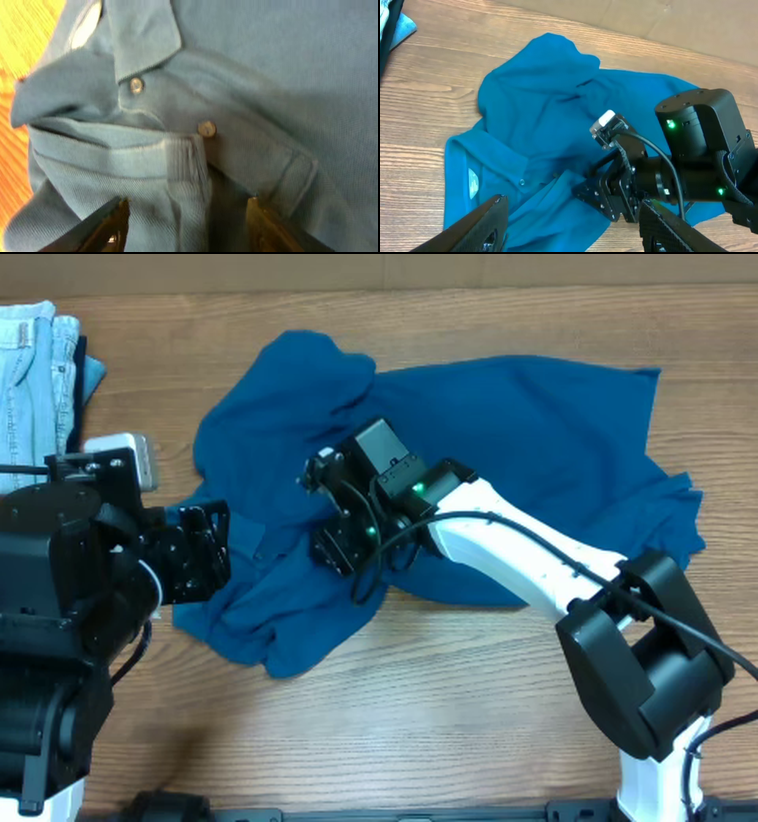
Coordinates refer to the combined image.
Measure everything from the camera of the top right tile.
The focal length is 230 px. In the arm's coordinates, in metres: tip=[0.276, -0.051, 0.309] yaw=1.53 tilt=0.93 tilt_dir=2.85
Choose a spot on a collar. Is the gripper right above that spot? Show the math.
Collar: pixel (464, 157)
Spot straight below the gripper: (513, 225)
Error right in the image ≈ -0.091 m
Error up in the image ≈ 0.099 m
Image right, in the arm's axes = (cos(yaw), sin(yaw)) = (cos(1.53), sin(1.53)) = (0.041, 0.999)
Image up, in the arm's axes = (-sin(yaw), cos(yaw)) = (-0.999, 0.041)
Move = error right × image right + error up × image up = -0.091 × (0.041, 0.999) + 0.099 × (-0.999, 0.041) = (-0.103, -0.087) m
Target = tip + move = (0.276, -0.051) + (-0.103, -0.087) = (0.173, -0.138) m
Length of the move = √((-0.103)² + (-0.087)²) = 0.135 m
Lined up (within 0.02 m)? 0.135 ≥ 0.02, so no
